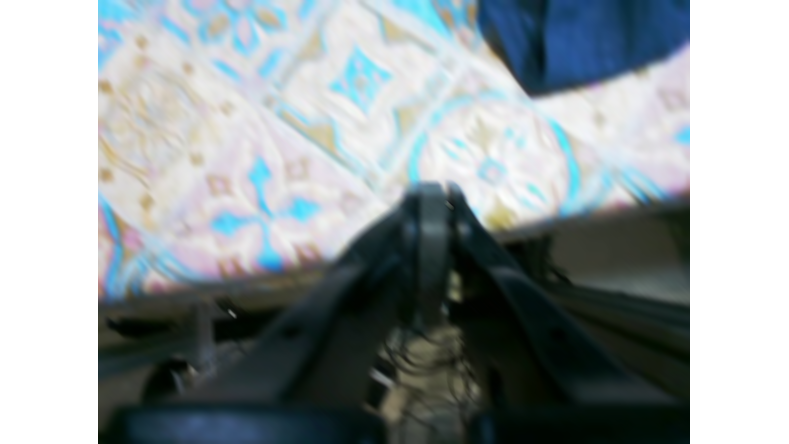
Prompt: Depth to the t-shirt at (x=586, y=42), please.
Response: ~16.5 cm

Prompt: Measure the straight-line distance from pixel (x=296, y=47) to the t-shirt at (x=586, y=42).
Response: ~15.9 cm

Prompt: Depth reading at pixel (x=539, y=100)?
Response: ~16.7 cm

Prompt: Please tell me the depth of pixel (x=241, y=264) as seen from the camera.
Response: ~18.7 cm

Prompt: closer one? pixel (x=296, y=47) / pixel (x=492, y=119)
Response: pixel (x=492, y=119)

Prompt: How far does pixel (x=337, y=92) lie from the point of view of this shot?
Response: ~19.0 cm

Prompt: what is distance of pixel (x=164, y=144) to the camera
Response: ~20.5 cm

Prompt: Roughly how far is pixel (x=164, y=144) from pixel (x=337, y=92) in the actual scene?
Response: ~10.3 cm

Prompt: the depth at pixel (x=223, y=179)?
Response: ~19.5 cm

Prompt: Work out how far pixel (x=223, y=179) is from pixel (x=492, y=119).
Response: ~14.9 cm

